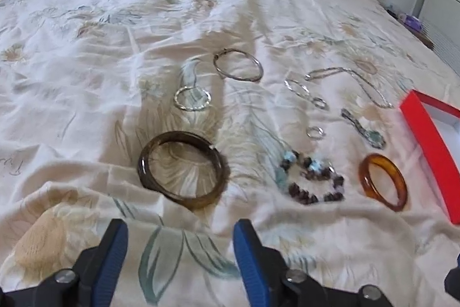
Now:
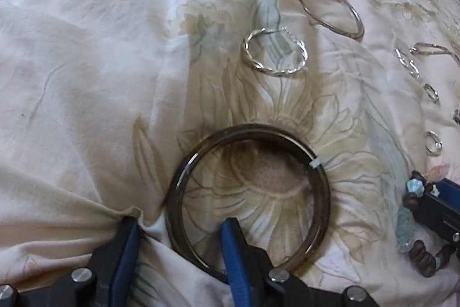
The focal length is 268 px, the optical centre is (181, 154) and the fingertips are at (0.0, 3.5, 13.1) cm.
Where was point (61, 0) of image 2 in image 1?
[69, 78]
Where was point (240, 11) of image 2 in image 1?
[170, 77]
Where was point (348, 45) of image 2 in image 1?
[246, 86]
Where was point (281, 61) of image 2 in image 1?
[195, 103]
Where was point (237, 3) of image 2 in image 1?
[168, 73]
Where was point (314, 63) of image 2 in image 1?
[219, 101]
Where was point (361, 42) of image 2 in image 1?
[259, 81]
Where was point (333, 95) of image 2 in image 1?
[229, 117]
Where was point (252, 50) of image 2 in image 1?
[178, 99]
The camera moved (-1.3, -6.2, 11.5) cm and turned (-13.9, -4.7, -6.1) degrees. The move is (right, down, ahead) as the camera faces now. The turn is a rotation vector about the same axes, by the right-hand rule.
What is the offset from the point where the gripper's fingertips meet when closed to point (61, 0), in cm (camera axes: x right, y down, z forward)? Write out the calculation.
In image 1: (69, 78)
Lens distortion: too large to triangulate
Depth by eye ≈ 14.1 cm
Right of the camera ≈ -7.8 cm
Down from the camera ≈ -10.1 cm
From the fingertips = (right, down, depth) - fingertips = (-7.8, -10.1, 14.1) - (0.0, 3.5, 13.1) = (-7.8, -13.6, 1.0) cm
Would the fingertips close on that exact spot? no
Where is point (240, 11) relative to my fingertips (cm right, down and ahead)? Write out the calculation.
In image 1: (170, 77)
Lens distortion: too large to triangulate
Depth by eye ≈ 14.4 cm
Right of the camera ≈ 3.6 cm
Down from the camera ≈ -8.7 cm
From the fingertips = (right, down, depth) - fingertips = (3.6, -8.7, 14.4) - (0.0, 3.5, 13.1) = (3.6, -12.2, 1.3) cm
Would the fingertips close on that exact spot? no
